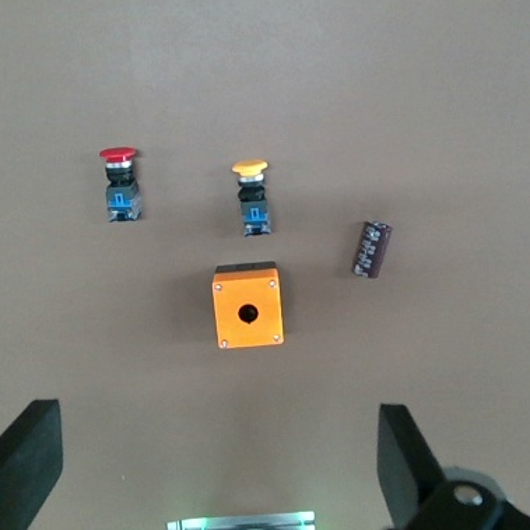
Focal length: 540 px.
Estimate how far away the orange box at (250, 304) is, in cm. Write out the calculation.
Physical span ≈ 7.1 cm
Edge pixels: (214, 308), (279, 302)
Span in pixels = √((279 - 214)² + (308 - 302)²) = 65 px
Depth = focal length · physical span / span in pixels = 540 · 7.1 / 65 = 59.0 cm
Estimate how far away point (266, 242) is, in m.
0.635
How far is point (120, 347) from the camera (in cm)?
66.1
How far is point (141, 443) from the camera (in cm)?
69.1
